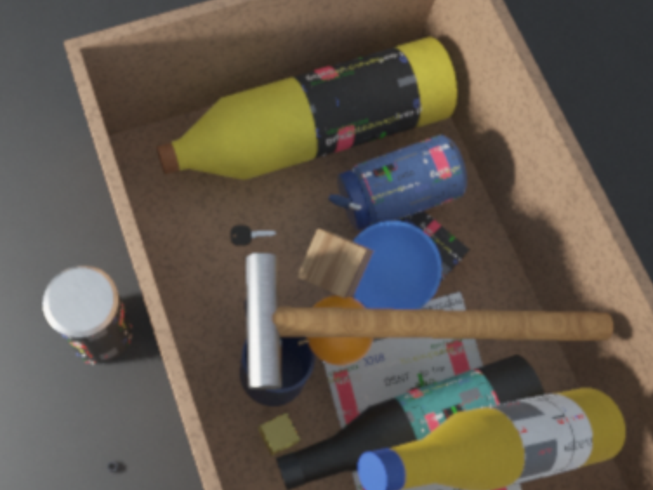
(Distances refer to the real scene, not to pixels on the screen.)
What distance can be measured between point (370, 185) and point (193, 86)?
0.729 feet

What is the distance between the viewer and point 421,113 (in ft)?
2.778

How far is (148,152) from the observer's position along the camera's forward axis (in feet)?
2.807

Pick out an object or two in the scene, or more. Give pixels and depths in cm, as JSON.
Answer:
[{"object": "bowl", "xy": [398, 268], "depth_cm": 77.7}, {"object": "jar", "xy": [403, 181], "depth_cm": 78.0}, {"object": "bottle", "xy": [502, 445], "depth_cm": 57.6}, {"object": "cube", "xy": [278, 433], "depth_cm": 73.8}]

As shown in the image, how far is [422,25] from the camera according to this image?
910 mm

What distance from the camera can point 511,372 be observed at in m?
0.691

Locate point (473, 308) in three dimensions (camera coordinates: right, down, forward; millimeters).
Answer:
(148, 67, 841)

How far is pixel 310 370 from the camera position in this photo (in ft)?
2.332

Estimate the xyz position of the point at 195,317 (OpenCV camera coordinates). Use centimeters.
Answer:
(-13.6, 7.5, 79.6)

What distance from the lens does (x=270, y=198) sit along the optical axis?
85.5 centimetres

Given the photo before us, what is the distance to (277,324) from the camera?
25.18 inches

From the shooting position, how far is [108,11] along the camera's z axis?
91.7 cm
